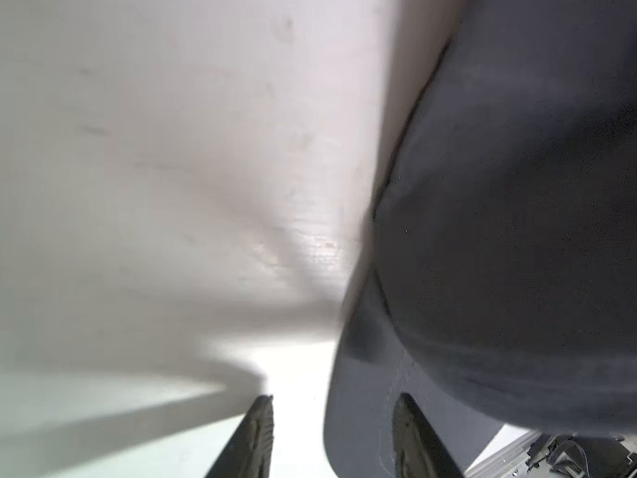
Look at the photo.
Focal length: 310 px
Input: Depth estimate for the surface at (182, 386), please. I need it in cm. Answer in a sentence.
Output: The depth of the surface at (182, 386) is 8.3 centimetres.
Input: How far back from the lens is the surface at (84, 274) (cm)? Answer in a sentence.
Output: The surface at (84, 274) lies at roughly 6.0 centimetres from the camera.
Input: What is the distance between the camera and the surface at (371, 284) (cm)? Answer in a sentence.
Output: Along the camera's viewing axis, the surface at (371, 284) is 9.3 centimetres out.
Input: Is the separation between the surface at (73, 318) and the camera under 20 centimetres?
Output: yes
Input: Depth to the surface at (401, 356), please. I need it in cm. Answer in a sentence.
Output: The surface at (401, 356) is at a depth of 11.3 centimetres.
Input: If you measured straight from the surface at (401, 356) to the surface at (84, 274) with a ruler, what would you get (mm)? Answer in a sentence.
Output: Between the surface at (401, 356) and the surface at (84, 274), the distance is 96 millimetres.
